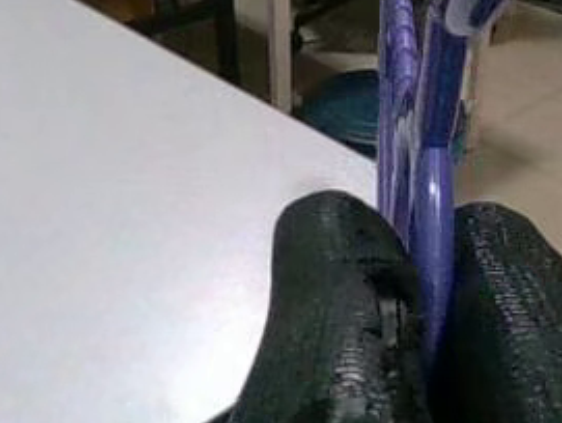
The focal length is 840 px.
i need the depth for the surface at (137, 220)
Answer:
36.7cm
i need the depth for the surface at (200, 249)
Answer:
34.9cm
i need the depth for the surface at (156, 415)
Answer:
27.9cm
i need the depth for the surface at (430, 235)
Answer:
7.7cm
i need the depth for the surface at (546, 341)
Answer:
6.7cm
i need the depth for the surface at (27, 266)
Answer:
34.3cm
